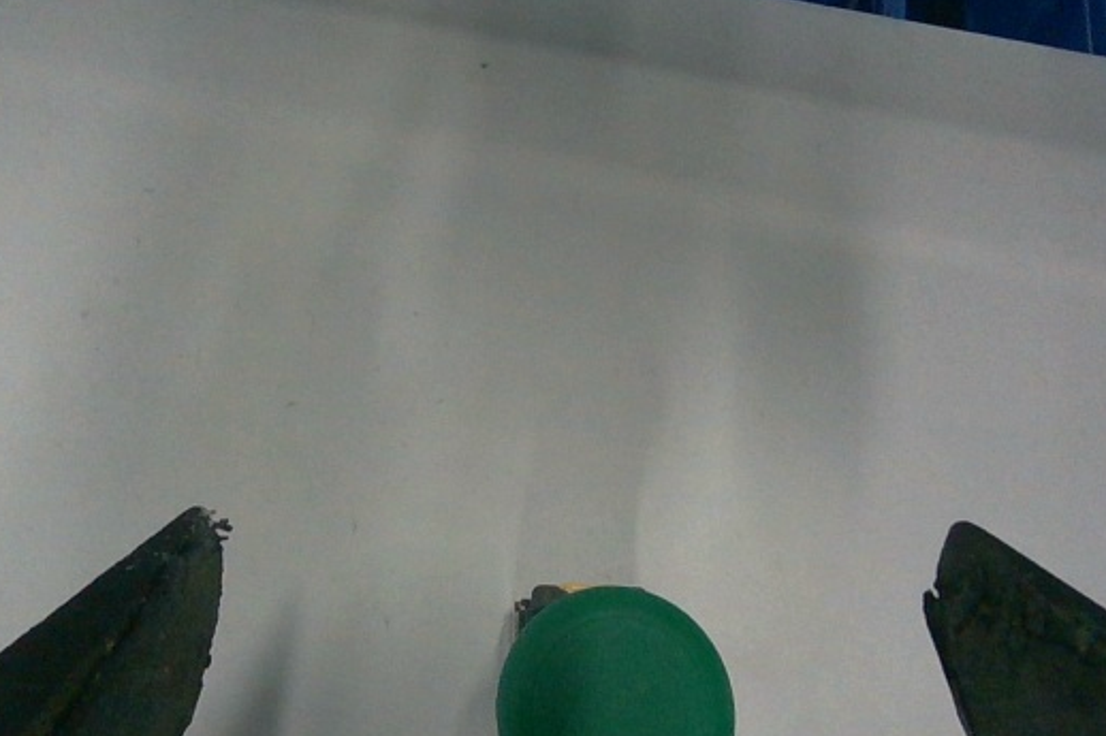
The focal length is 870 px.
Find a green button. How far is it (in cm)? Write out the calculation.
Location: (615, 711)
Opposite edges: (496, 713), (735, 713)
Span in pixels = 735 - 496 = 239 px
Real span ≈ 3.8 cm
Depth = focal length * real span / span in pixels = 870 * 3.8 / 239 = 13.8 cm
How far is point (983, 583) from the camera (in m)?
0.089
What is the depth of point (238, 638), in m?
0.209
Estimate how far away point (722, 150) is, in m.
0.260
